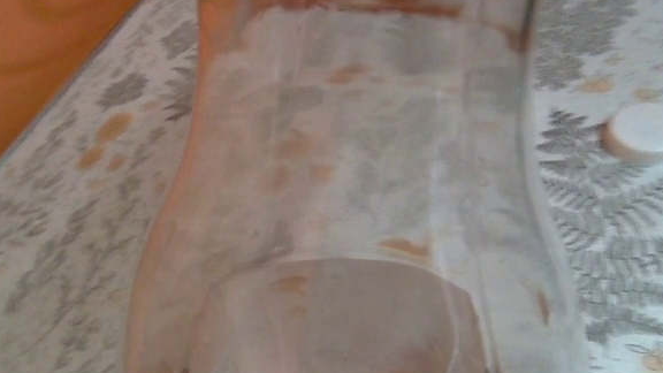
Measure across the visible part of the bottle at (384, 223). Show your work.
True size ≈ 26.9 cm
Opposite edges: (154, 223), (551, 223)
Apparent size = 551 - 154 = 397 px
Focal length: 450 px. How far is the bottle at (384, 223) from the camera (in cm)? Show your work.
Depth = focal length · true size / apparent size = 450 · 26.9 / 397 = 30.5 cm
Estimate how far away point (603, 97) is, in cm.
28.5
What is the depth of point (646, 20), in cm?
31.2
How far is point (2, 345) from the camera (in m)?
0.31
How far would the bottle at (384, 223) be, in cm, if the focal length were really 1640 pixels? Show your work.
Depth = focal length · true size / apparent size = 1640 · 26.9 / 397 = 111.1 cm
